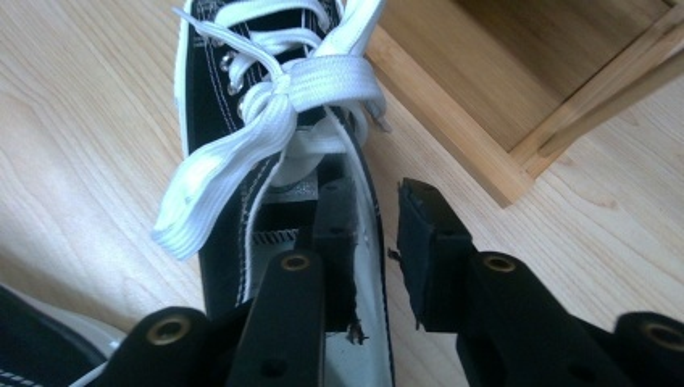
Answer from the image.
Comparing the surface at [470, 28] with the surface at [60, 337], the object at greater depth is the surface at [470, 28].
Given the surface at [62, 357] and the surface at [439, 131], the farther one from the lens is the surface at [439, 131].
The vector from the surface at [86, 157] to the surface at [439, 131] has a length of 18.6 cm.
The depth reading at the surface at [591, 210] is 19.8 cm.
